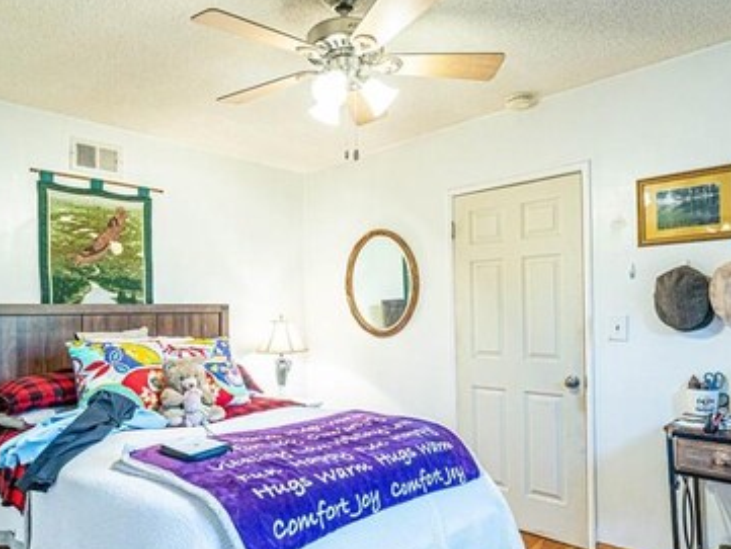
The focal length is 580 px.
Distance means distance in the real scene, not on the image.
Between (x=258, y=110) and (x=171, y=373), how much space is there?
1.56 m

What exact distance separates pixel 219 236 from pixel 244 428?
198cm

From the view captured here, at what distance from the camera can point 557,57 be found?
285cm

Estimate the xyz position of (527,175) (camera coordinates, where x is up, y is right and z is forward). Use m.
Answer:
(0.55, 0.91, 3.42)

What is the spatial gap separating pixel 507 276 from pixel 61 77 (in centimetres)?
260

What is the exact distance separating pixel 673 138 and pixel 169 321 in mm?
2976

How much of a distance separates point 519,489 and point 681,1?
2536 mm

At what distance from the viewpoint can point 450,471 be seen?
2.19 metres

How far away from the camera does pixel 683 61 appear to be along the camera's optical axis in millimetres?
2893

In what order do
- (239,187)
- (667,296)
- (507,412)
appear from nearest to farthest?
(667,296) → (507,412) → (239,187)

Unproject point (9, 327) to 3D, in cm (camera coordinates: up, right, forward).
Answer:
(-28, -187, 295)

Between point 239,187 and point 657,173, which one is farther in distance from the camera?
point 239,187

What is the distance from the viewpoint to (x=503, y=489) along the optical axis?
137 inches

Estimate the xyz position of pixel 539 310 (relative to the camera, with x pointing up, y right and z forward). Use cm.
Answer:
(-22, 98, 335)

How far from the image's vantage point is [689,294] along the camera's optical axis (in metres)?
2.75

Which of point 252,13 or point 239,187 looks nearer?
point 252,13

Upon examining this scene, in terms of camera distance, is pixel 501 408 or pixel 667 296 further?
pixel 501 408

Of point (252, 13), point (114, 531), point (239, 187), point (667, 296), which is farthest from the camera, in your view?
point (239, 187)

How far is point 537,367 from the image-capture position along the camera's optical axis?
132 inches

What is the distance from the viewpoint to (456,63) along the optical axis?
84.8 inches

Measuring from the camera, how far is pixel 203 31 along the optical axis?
242 cm

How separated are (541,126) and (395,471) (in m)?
2.22

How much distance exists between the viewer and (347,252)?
4401 mm
